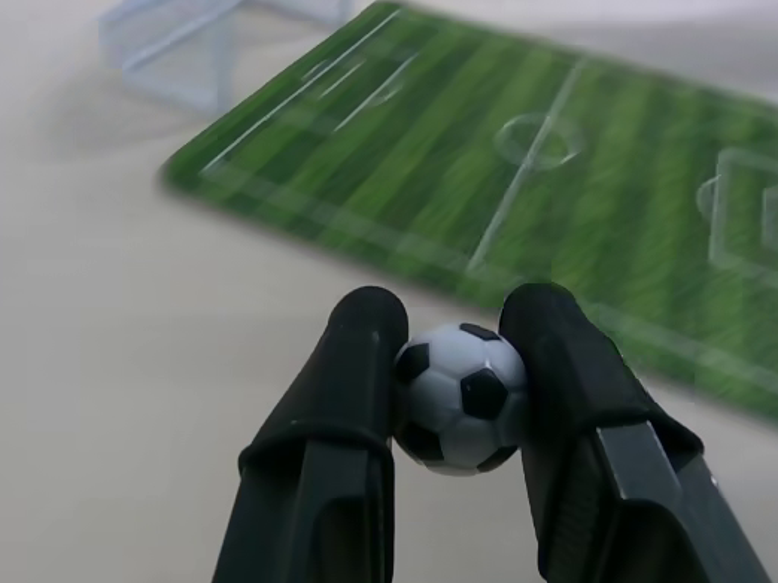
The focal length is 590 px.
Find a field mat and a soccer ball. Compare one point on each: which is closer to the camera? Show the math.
Field mat: pixel (587, 194), depth ≈ 22.3 cm
Soccer ball: pixel (461, 397), depth ≈ 7.8 cm
Comparison: 7.8 < 22.3
Answer: soccer ball
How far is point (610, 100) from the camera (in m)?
0.27
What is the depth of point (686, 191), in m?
0.23
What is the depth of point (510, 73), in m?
0.29
